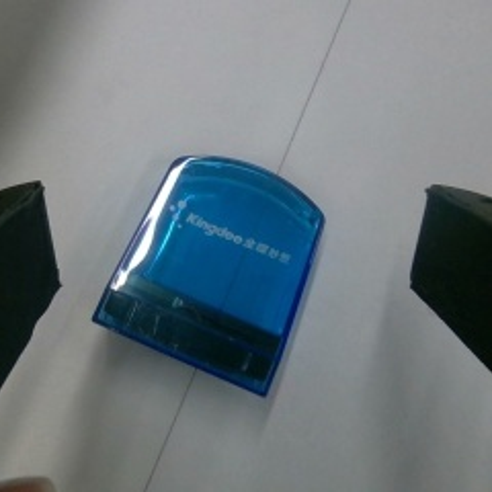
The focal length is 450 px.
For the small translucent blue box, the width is 48 millimetres.
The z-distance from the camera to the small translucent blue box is 121 millimetres.
